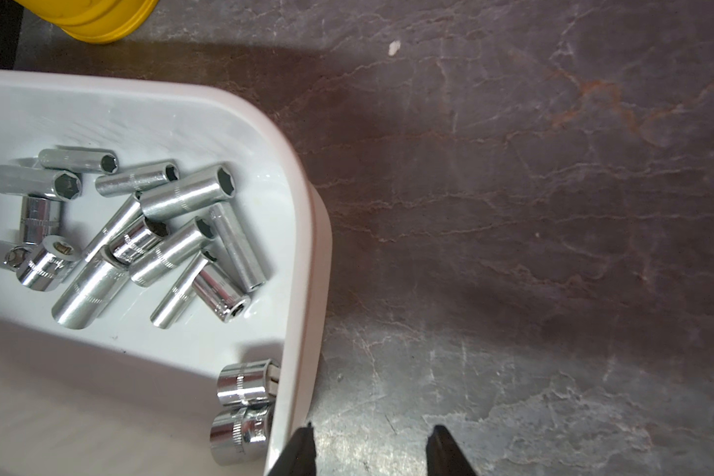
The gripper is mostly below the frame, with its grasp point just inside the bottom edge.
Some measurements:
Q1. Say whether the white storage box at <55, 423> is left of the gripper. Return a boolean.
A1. true

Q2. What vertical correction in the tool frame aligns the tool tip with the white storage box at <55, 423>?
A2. down by 6.5 centimeters

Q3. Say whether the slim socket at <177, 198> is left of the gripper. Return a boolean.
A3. true

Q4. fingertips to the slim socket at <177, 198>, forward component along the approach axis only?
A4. approximately 11.1 centimeters

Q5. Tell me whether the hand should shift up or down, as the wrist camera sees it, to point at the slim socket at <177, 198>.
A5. up

